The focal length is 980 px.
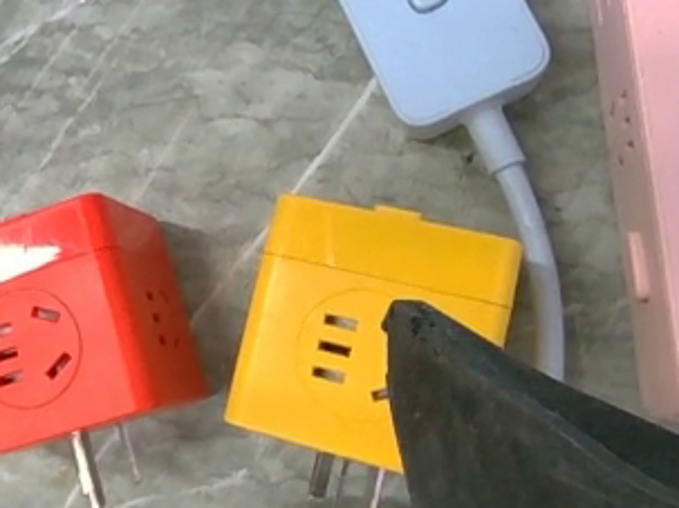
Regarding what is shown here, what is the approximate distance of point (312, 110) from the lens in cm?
30.3

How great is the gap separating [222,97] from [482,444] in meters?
0.214

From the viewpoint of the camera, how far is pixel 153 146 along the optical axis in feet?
1.009

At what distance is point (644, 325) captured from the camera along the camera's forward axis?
0.886ft

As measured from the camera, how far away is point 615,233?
291mm

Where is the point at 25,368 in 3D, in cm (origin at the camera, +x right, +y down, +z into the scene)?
(-8.1, 3.0, 24.3)

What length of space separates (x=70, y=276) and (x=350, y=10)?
0.360ft

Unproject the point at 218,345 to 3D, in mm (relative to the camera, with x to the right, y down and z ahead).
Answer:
(-38, 28, 299)

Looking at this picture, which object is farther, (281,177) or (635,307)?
(281,177)

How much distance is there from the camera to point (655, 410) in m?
0.268

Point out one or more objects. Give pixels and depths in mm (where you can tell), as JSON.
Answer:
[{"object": "red cube", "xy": [57, 323], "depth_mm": 243}, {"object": "yellow cube", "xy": [370, 323]}, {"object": "pink strip", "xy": [673, 68], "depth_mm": 251}]

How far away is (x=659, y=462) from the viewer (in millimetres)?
92

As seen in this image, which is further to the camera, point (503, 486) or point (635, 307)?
point (635, 307)

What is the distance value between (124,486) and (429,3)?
0.170m

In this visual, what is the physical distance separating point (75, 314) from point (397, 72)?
11.1 centimetres

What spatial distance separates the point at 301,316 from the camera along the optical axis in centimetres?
23.8

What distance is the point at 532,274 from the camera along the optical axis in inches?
10.80
